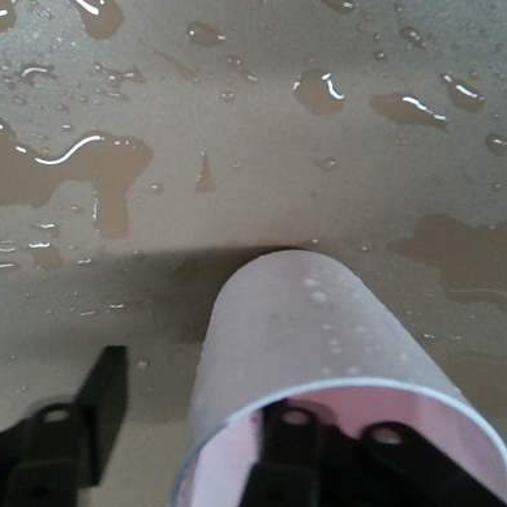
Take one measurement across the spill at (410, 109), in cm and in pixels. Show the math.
True span ≈ 2.7 cm
Edges: (370, 100), (447, 119)
Span in the image = √((447 - 370)² + (119 - 100)²) = 79 px
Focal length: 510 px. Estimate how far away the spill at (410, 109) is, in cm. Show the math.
Depth = focal length × true span / span in the image = 510 × 2.7 / 79 = 17.4 cm
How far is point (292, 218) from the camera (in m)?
0.178
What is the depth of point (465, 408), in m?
0.103
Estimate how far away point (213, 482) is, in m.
0.133
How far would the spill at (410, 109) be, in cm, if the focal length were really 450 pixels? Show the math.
Depth = focal length × true span / span in the image = 450 × 2.7 / 79 = 15.4 cm
